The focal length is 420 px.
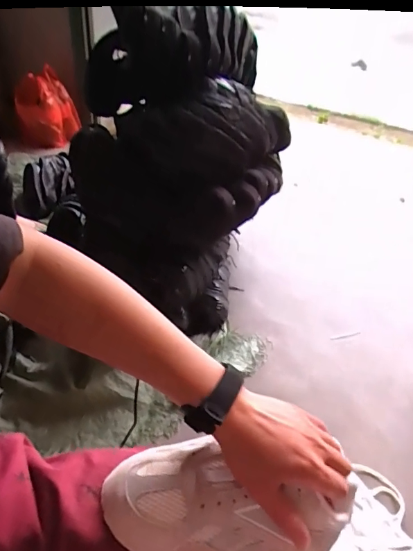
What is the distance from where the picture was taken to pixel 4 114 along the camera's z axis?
145.0 centimetres

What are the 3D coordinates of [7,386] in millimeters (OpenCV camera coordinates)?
(-443, 247, 928)

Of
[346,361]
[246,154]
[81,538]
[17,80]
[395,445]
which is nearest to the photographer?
[81,538]

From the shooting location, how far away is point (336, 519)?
1.263 feet

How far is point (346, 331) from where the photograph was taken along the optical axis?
1173mm

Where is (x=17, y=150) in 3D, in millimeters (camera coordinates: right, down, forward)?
(-667, -439, 1468)

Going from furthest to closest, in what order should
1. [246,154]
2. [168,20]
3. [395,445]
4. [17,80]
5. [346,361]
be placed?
[17,80], [346,361], [395,445], [246,154], [168,20]

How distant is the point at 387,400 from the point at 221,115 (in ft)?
2.502

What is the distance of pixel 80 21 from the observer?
1.383 metres

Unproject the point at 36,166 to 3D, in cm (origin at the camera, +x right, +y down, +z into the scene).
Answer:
(-53.7, -34.4, 131.2)

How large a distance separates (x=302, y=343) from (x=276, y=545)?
2.591 feet

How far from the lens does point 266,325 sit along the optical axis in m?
1.180

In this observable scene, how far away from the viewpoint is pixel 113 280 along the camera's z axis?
0.374m

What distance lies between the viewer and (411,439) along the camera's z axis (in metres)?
0.946

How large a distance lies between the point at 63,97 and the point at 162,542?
1486 millimetres

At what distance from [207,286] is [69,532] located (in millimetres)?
723

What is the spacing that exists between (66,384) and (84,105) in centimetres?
103.6

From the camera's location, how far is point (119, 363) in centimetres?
37.6

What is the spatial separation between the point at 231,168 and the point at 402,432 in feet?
2.332

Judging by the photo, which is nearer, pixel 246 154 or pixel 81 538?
pixel 81 538

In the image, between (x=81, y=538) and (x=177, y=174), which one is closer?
(x=81, y=538)

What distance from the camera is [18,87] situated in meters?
1.439

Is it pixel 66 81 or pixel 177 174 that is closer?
pixel 177 174
